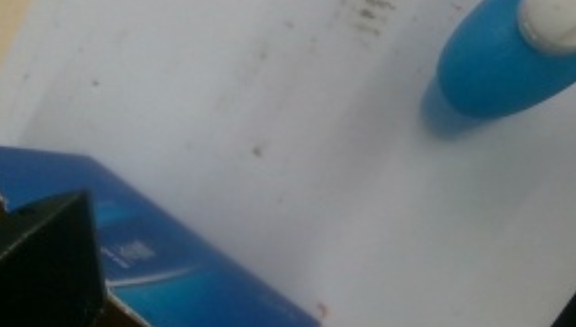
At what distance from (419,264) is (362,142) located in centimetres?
10.3

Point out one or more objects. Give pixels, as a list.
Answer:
- bottle (524, 40)

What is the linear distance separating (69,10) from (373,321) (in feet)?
1.203

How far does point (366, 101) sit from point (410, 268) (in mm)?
133

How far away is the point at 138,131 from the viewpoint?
1.391 ft

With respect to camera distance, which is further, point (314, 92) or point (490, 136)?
point (314, 92)

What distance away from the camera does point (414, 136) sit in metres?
0.377

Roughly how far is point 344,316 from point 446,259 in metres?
0.091

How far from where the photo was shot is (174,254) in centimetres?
34.0

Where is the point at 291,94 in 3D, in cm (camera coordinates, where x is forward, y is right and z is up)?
(39.7, 0.3, 5.4)

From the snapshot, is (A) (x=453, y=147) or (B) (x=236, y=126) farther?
(B) (x=236, y=126)

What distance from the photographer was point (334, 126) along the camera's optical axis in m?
0.390

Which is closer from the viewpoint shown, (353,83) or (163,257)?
(163,257)

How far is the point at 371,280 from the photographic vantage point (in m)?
0.382

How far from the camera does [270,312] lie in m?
0.349

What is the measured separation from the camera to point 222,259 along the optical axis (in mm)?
391

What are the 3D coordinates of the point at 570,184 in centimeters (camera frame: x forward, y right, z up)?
(35.5, 20.4, -1.5)

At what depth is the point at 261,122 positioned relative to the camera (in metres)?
0.402
